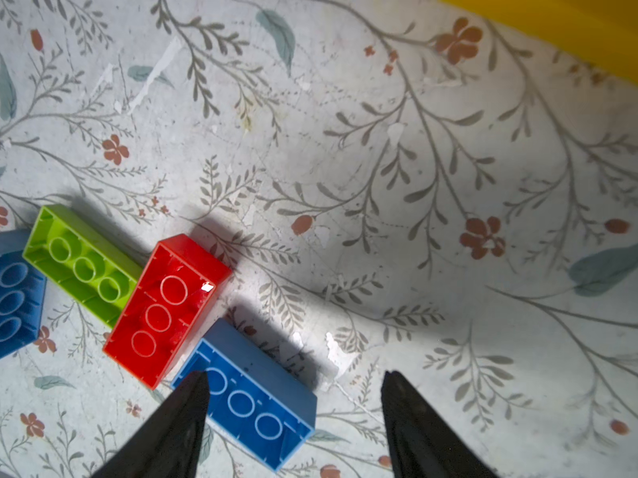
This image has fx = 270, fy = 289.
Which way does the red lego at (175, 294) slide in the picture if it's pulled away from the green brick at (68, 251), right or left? right
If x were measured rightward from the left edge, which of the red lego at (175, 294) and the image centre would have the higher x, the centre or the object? the centre
